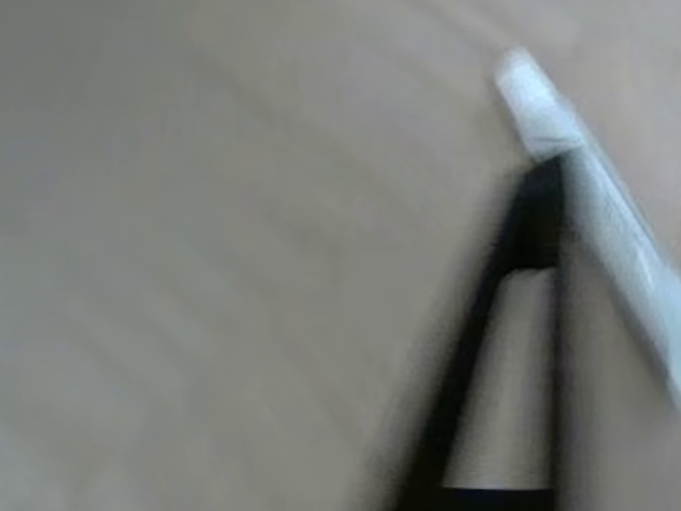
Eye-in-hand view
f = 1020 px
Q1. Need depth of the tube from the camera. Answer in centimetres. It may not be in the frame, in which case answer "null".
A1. 19.0 cm

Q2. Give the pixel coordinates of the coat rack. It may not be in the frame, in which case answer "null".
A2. null

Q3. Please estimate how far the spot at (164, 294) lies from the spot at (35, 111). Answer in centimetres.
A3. 4.4 cm

